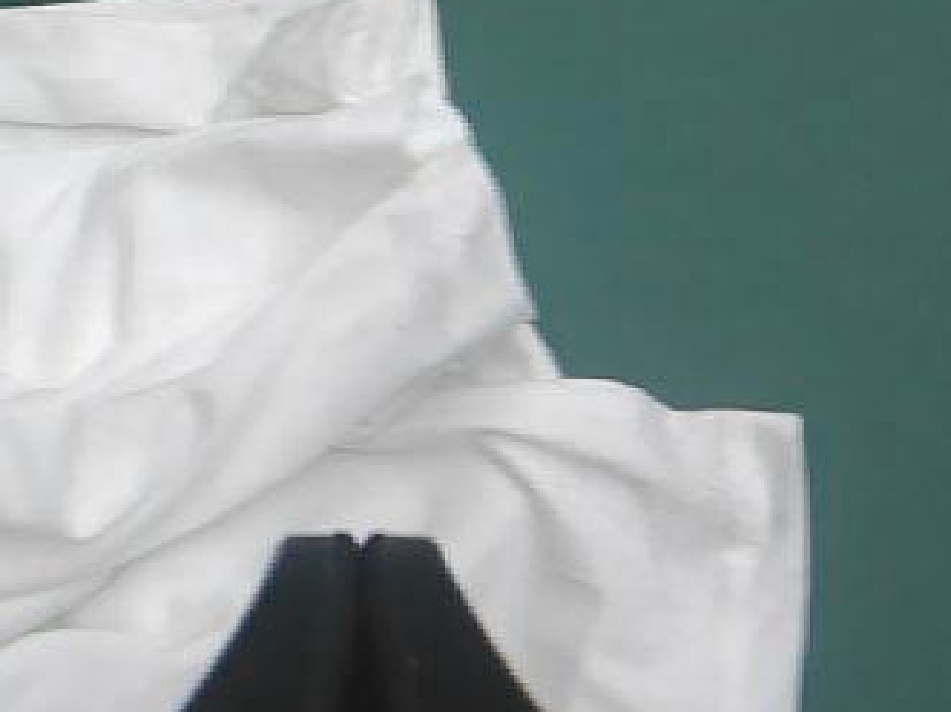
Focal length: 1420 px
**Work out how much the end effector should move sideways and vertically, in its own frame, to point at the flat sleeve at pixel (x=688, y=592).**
8.8 centimetres right, 13.8 centimetres down

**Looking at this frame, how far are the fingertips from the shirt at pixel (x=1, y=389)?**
29.9 centimetres

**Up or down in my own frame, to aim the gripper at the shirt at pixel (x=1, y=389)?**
down

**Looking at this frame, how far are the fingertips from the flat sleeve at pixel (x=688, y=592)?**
27.0 centimetres

